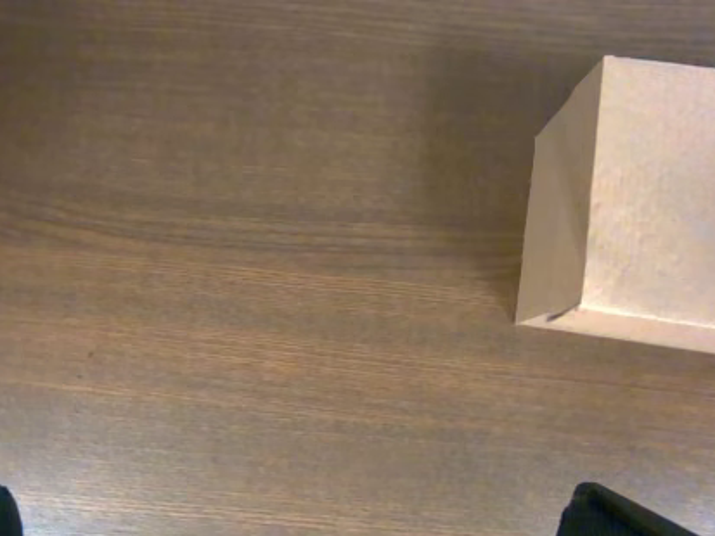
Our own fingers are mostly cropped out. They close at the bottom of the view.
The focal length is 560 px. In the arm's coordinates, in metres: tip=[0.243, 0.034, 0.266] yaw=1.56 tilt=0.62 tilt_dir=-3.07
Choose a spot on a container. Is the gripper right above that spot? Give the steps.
Container: at (705, 206)
Where the gripper would land: (323, 434)
Offset right in the picture ~ 0.191 m
Offset up in the picture ~ 0.117 m
Picture right, in the arm's axes = (cos(yaw), sin(yaw)) = (cos(1.56), sin(1.56)) = (0.011, 1.000)
Picture up, in the arm's axes = (-sin(yaw), cos(yaw)) = (-1.000, 0.011)
Move = offset right * picture right + offset up * picture up = 0.191 * (0.011, 1.000) + 0.117 * (-1.000, 0.011) = (-0.115, 0.192) m
Target = tip + move = (0.243, 0.034) + (-0.115, 0.192) = (0.128, 0.226) m
Distance to move = sqrt((-0.115)**2 + 0.192**2) = 0.224 m
Lined up (within 0.02 m)? 0.224 >= 0.02, so no
